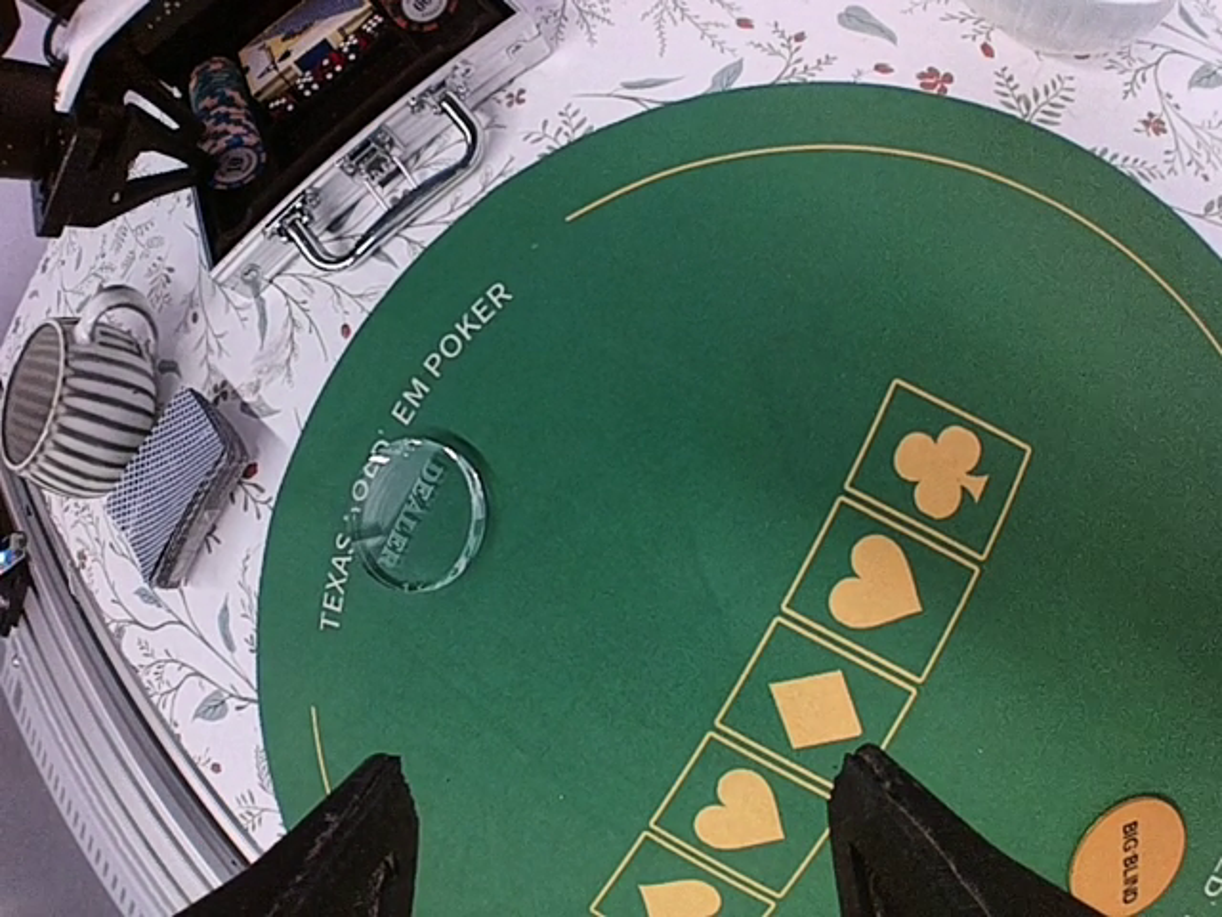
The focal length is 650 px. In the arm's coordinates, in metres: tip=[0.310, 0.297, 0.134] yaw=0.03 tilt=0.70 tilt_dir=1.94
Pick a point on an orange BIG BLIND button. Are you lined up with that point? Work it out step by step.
Orange BIG BLIND button: at (1100, 879)
Spot straight below the gripper: (720, 683)
Offset right in the image ~ 0.140 m
Offset up in the image ~ -0.088 m
Image right, in the arm's axes = (cos(yaw), sin(yaw)) = (cos(0.03), sin(0.03)) = (1.000, 0.030)
Image up, in the arm's axes = (-sin(yaw), cos(yaw)) = (-0.030, 1.000)
Move = offset right * image right + offset up * image up = 0.140 * (1.000, 0.030) + (-0.088) * (-0.030, 1.000) = (0.143, -0.084) m
Goal = tip + move = (0.310, 0.297) + (0.143, -0.084) = (0.453, 0.213) m
Distance to move = sqrt(0.143**2 + (-0.084)**2) = 0.166 m
Lined up (within 0.02 m)? 0.166 >= 0.02, so no
